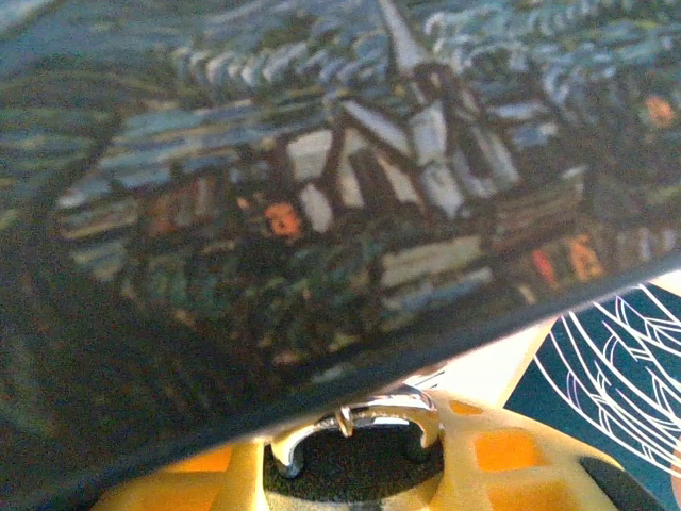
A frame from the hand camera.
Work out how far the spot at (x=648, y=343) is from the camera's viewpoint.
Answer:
22 inches
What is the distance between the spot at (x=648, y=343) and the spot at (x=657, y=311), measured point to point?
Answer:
2 inches
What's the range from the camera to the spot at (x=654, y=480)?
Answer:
22 inches
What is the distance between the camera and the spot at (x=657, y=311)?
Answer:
22 inches
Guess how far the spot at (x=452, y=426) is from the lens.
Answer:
3 inches
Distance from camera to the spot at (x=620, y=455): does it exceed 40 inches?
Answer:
no
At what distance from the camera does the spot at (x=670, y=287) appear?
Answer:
22 inches
